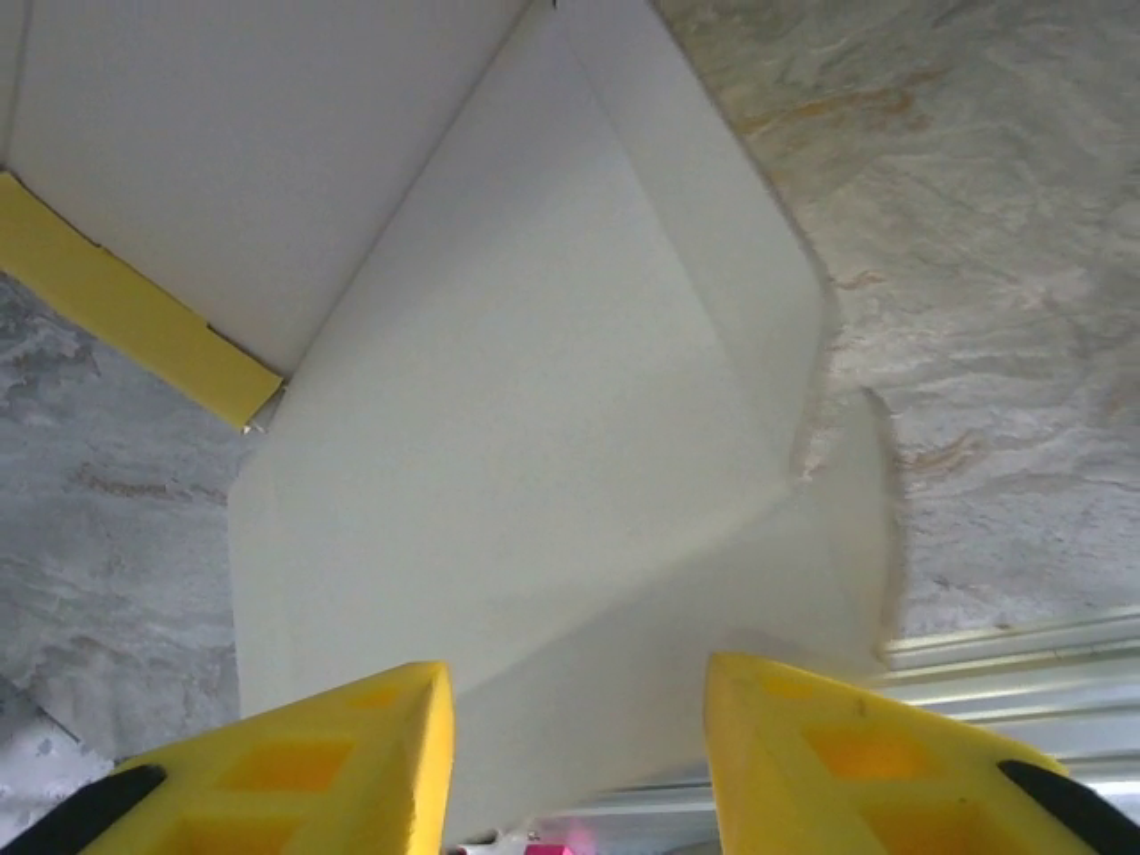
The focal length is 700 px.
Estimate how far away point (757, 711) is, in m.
0.07
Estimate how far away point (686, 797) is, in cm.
38.0
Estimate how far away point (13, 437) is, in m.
0.38
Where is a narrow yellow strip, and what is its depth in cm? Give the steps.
Position in the image: (84, 284)
Opposite edges: (98, 335), (141, 276)
Apparent size = √((141 − 98)² + (335 − 276)²) = 73 px
Real size ≈ 2.9 cm
Depth = focal length × real size ÷ apparent size = 700 × 2.9 ÷ 73 = 27.8 cm
